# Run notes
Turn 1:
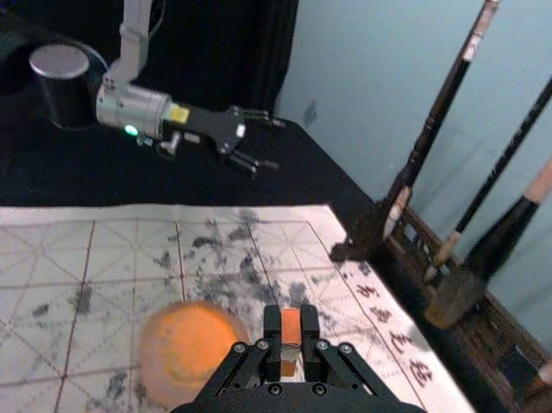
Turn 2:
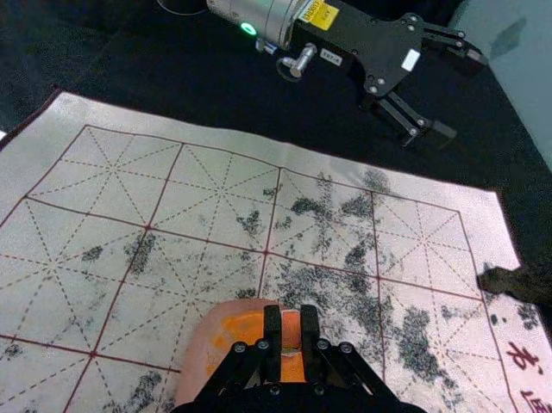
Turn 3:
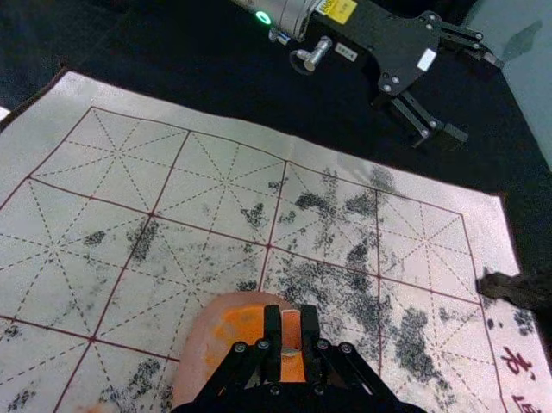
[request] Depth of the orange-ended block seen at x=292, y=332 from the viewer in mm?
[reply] 157 mm.
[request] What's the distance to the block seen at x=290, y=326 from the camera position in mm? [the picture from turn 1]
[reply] 150 mm.
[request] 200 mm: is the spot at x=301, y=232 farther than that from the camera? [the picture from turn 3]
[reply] Yep.
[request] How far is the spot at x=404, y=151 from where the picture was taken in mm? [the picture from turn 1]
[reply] 554 mm.
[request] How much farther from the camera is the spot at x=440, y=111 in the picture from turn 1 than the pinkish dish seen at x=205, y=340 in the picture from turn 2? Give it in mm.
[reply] 118 mm.
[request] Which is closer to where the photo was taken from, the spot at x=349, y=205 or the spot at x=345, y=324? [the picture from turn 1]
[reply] The spot at x=345, y=324.
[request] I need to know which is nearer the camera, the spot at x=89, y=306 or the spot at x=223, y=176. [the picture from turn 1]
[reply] The spot at x=89, y=306.
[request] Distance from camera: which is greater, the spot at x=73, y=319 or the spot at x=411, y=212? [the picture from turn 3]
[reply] The spot at x=411, y=212.
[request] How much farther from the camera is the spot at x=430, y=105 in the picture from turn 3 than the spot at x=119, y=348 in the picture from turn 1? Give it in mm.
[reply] 173 mm.
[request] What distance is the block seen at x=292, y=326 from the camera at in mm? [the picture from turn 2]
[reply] 158 mm.
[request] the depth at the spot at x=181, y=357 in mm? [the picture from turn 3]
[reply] 214 mm.
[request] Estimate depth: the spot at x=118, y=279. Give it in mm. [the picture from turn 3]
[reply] 239 mm.
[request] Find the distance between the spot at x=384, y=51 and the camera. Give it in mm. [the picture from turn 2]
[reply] 255 mm.
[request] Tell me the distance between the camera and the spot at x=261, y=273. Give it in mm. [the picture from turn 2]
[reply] 272 mm.
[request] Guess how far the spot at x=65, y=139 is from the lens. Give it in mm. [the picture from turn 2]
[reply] 315 mm.
